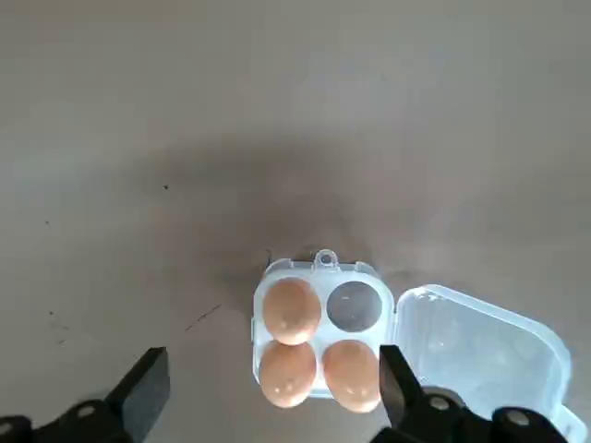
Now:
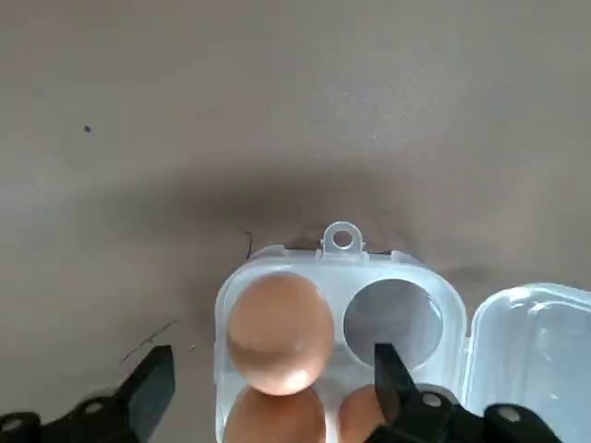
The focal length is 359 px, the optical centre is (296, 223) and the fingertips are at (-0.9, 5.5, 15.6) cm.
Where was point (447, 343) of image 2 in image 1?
[384, 317]
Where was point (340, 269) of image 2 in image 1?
[325, 276]
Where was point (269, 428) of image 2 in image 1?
[286, 366]
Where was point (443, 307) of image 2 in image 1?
[382, 297]
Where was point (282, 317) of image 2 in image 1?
[292, 304]
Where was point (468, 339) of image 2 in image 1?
[395, 314]
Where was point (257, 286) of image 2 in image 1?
[277, 287]
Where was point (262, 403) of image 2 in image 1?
[282, 350]
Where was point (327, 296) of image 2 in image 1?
[317, 291]
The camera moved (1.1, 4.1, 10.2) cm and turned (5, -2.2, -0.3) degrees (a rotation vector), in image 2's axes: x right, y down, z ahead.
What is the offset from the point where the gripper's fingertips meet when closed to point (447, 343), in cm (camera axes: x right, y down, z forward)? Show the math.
In image 1: (384, 317)
Lens distortion: small
Corrected for the turn = (384, 317) rotated by (-5, 2.2, 0.3) degrees = (401, 353)
Parallax in x = 401 - 447 = -46 px
Pixels from centre = 401 - 296 = 105 px
Depth = (focal length * move right - pixels from centre * move ahead) / parallax = (359 * 1.1 - 105 * 10.2) / (-46) = (394.9 - 1071) / (-46) = -676.1 / (-46) = 14.7 cm
Right of the camera = (x - centre x) * depth / focal length = (447 - 296) * 14.7 / 359 = 6.2 cm
Down from the camera = (y - centre y) * depth / focal length = (343 - 223) * 14.7 / 359 = 4.9 cm
Offset = (right, down, depth) - fingertips = (6.2, 4.9, 14.7) - (-0.9, 5.5, 15.6) = (7.1, -0.6, -0.9) cm
Between the fingers? no
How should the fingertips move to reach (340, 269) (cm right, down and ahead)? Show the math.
In image 1: (325, 276)
Lens distortion: small
Corrected for the turn = (325, 276) rotated by (-5, 2.2, 0.3) degrees = (339, 309)
Parallax in y = 309 - 269 = 40 px
Pixels from centre = 309 - 223 = 86 px
Depth = (focal length * move down - pixels from centre * move ahead) / parallax = (359 * 4.1 - 86 * 10.2) / 40 = (1471.9 - 877.2) / 40 = 594.7 / 40 = 14.9 cm
Right of the camera = (x - centre x) * depth / focal length = (340 - 296) * 14.9 / 359 = 1.8 cm
Down from the camera = (y - centre y) * depth / focal length = (269 - 223) * 14.9 / 359 = 1.9 cm
Offset = (right, down, depth) - fingertips = (1.8, 1.9, 14.9) - (-0.9, 5.5, 15.6) = (2.7, -3.6, -0.7) cm
Between the fingers? no
